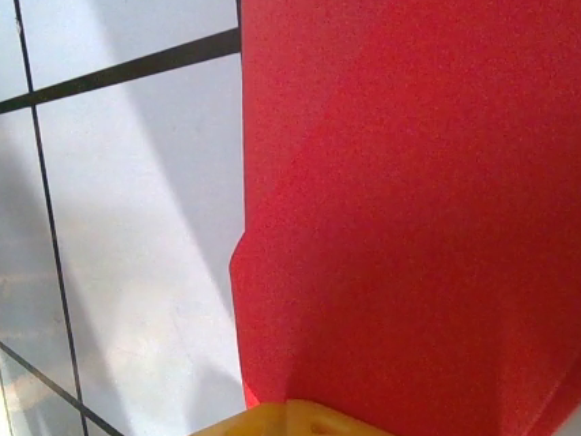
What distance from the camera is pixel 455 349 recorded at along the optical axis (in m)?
0.066

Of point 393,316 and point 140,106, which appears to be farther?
point 140,106

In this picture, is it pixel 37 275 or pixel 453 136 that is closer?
pixel 453 136

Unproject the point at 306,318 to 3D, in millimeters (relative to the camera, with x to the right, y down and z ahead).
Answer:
(2, 15, 82)

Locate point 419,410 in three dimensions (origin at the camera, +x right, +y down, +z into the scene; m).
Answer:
(0.017, 0.026, 0.071)

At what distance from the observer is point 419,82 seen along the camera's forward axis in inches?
2.45

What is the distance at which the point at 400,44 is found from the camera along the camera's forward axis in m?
0.063

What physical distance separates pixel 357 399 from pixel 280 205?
0.031m

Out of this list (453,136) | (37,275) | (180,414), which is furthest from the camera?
(37,275)

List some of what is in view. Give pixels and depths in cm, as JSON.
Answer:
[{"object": "red paper", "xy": [466, 173], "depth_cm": 6.0}]

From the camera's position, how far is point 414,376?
70mm

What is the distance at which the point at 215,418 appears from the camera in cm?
11.5

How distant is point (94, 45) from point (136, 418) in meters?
0.097

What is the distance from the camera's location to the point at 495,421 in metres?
0.065

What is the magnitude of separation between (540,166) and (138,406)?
0.124 m

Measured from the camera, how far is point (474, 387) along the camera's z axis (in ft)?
0.215

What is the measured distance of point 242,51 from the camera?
8.7 centimetres

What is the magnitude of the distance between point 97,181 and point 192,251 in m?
0.042
